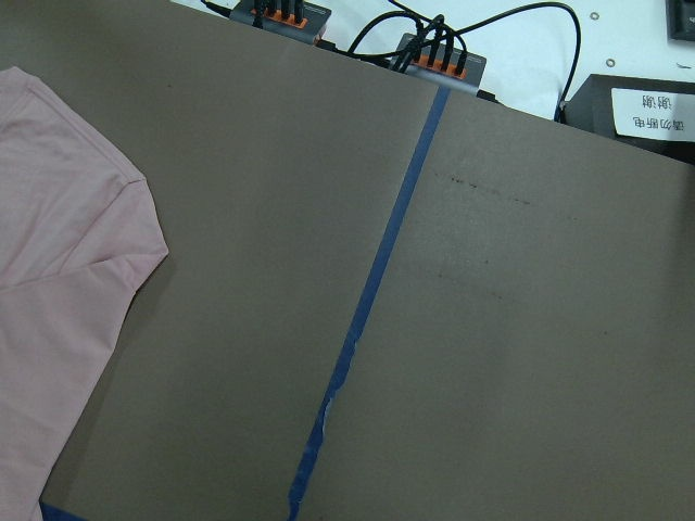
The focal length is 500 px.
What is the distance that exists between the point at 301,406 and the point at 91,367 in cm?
15.1

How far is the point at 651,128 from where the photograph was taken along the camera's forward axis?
455mm

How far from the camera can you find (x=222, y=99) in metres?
0.416

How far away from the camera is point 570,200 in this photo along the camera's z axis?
1.310 ft

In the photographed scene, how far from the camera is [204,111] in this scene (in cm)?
41.3

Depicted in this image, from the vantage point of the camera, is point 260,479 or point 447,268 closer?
point 260,479

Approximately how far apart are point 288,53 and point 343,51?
4.40 inches

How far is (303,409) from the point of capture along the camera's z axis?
35.3cm

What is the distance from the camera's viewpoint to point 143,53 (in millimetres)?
425

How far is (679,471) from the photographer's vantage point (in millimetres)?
349

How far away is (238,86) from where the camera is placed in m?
0.419

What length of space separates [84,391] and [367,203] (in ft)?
0.808

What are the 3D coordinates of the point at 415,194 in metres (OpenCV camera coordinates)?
(0.053, -0.051, 0.398)

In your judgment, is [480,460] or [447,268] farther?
[447,268]

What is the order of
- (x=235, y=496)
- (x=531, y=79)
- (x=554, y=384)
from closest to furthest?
1. (x=235, y=496)
2. (x=554, y=384)
3. (x=531, y=79)

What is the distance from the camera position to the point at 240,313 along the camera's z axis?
370mm

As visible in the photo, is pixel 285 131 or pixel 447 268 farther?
pixel 285 131

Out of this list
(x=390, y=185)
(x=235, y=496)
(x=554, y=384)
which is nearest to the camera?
(x=235, y=496)

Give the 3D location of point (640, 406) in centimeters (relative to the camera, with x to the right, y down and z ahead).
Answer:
(20.9, 10.6, 36.0)

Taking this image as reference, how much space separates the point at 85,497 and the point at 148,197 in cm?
21.6

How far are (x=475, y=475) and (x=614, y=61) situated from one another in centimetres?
46.8

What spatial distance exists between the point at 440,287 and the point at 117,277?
0.239 m

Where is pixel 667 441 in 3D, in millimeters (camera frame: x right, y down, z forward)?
(225, 129, 354)
